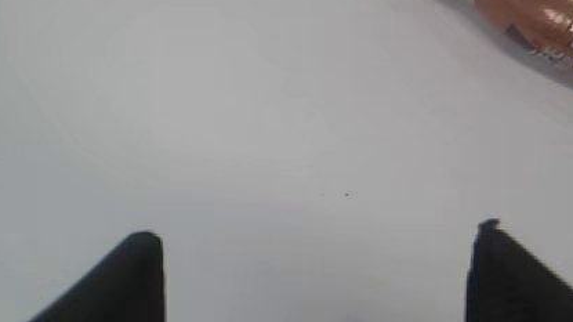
Given the gripper's current pointing direction, how far ahead of the fingertips is the coffee bottle at pixel (565, 14) in inches? 8.8 inches
Left or right of the claw is the coffee bottle at pixel (565, 14)? right
